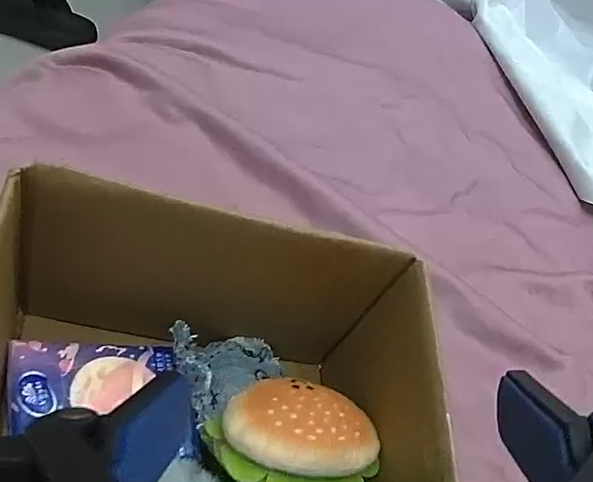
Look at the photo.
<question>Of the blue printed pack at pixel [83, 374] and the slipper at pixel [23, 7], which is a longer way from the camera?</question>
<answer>The slipper</answer>
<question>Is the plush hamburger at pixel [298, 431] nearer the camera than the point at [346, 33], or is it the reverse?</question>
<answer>The plush hamburger at pixel [298, 431]</answer>
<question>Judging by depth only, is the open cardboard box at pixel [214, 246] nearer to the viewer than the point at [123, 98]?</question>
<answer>Yes</answer>
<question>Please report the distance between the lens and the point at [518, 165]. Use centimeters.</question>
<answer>47.9 centimetres</answer>
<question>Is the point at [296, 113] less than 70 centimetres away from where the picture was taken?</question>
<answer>Yes</answer>
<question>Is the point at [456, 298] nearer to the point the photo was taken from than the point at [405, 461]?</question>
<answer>No</answer>
